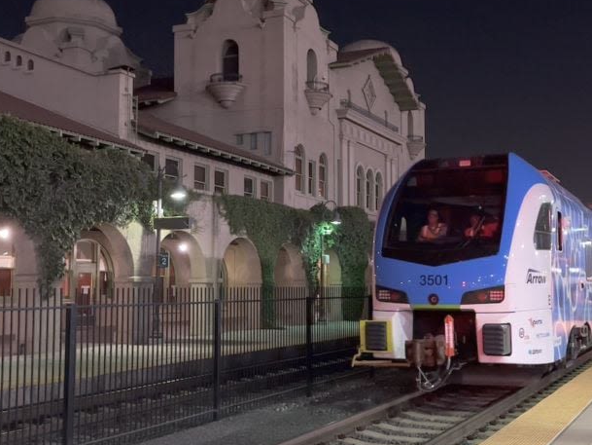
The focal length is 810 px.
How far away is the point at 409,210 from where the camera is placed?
38.6ft

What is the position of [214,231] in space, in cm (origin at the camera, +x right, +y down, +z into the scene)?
(-257, 27, 2571)

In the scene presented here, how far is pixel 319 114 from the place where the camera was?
35.6 metres

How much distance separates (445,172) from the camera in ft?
38.9

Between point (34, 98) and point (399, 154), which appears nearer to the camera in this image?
point (34, 98)

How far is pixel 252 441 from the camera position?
9732 millimetres

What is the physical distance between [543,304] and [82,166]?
1250 cm

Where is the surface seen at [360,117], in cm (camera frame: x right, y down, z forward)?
(310, -506, 3893)

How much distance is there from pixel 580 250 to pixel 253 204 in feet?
48.2

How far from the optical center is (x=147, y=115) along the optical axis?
30.8m

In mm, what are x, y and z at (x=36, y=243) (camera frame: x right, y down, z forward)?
(-6039, 496, 19148)

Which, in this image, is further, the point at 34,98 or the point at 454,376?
the point at 34,98

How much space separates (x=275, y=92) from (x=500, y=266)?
23.4m

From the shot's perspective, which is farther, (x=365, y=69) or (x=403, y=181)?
(x=365, y=69)

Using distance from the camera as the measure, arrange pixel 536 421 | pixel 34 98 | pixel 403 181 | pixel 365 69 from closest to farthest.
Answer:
pixel 536 421
pixel 403 181
pixel 34 98
pixel 365 69

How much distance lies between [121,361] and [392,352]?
365 centimetres

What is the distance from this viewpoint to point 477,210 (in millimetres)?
11192

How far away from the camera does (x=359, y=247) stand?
34.8 metres

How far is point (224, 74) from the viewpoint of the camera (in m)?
34.4

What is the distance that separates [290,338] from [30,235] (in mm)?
8064

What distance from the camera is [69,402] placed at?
863 cm

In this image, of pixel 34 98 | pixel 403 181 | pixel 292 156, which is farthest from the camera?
pixel 292 156

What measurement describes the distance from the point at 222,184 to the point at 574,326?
57.6 feet
